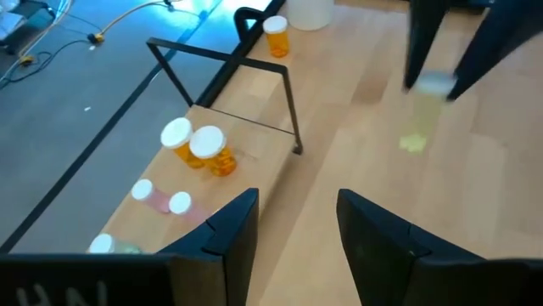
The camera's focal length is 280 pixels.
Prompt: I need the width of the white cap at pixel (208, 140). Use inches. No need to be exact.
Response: The real-world width of the white cap at pixel (208, 140) is close to 2 inches.

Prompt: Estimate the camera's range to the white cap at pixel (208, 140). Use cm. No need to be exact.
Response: In camera coordinates, the white cap at pixel (208, 140) has a depth of 35 centimeters.

